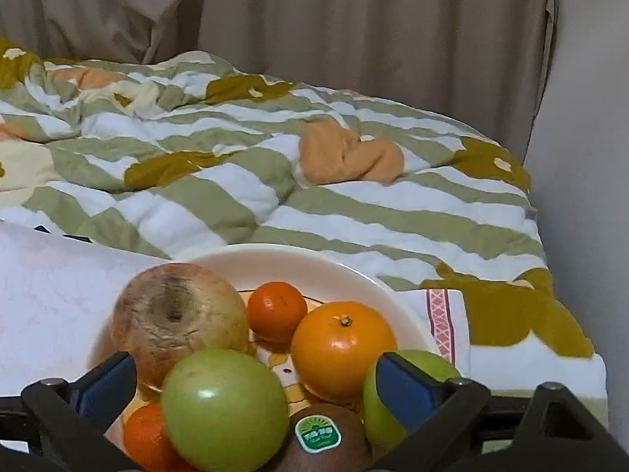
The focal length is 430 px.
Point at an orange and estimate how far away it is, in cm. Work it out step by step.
Pixel: (343, 337)
Opposite edges: (307, 389), (370, 307)
Apparent span = √((370 - 307)² + (389 - 307)²) = 103 px
True span ≈ 5.5 cm
Distance from the camera = focal length · true span / apparent span = 430 · 5.5 / 103 = 23.0 cm
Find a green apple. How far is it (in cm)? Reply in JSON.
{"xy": [384, 432], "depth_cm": 16.6}
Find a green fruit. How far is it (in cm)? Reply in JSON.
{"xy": [223, 401], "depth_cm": 16.0}
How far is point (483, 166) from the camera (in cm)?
82.6
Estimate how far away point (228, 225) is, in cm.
63.9
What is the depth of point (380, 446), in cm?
17.0
